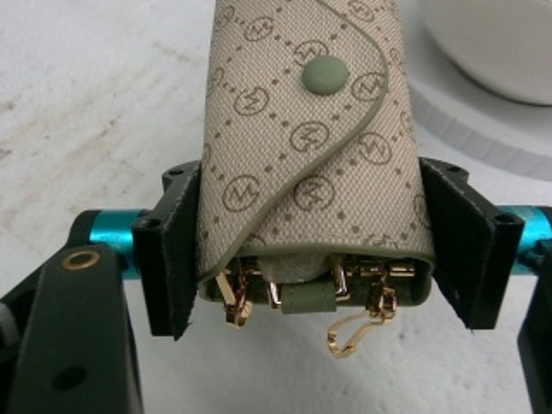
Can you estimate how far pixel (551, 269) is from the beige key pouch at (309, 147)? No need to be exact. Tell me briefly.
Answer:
The straight-line distance between the beige key pouch at (309, 147) and pixel (551, 269) is 5 centimetres.
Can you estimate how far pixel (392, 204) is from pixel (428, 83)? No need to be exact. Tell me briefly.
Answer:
The straight-line distance between pixel (428, 83) and pixel (392, 204) is 12 centimetres.
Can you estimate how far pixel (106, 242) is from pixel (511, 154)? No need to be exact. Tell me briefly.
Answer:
The straight-line distance between pixel (511, 154) and pixel (106, 242) is 16 centimetres.
